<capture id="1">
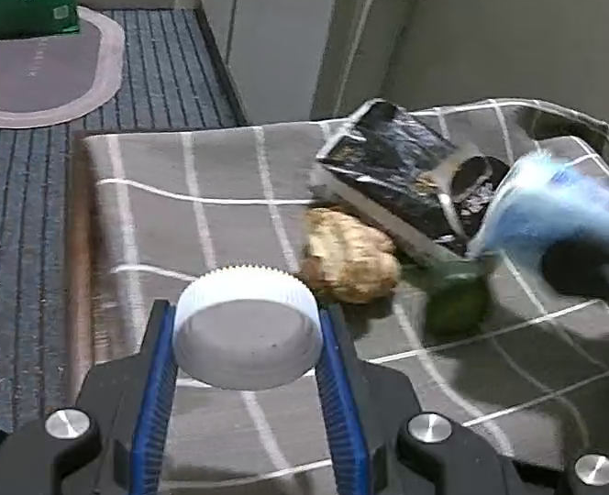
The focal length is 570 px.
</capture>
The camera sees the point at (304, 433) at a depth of 6 inches.
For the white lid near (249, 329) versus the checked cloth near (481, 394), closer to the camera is the white lid.
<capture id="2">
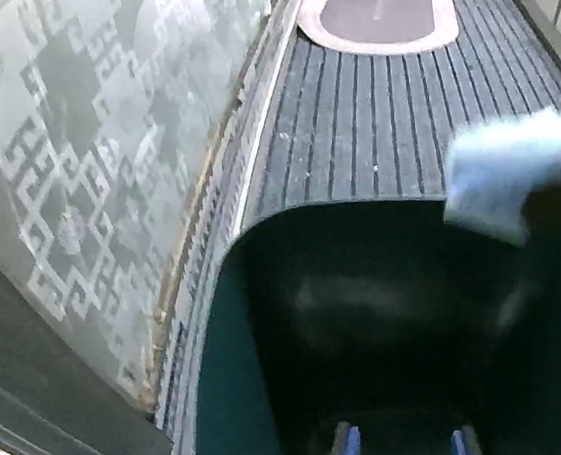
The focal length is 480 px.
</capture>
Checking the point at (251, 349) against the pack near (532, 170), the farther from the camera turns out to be the point at (251, 349).
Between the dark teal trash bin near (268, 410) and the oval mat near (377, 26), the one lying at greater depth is the oval mat.
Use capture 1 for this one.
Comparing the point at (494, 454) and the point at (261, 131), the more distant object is the point at (261, 131).
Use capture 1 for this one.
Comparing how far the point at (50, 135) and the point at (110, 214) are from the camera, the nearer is the point at (110, 214).
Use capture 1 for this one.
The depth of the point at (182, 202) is 9 inches.
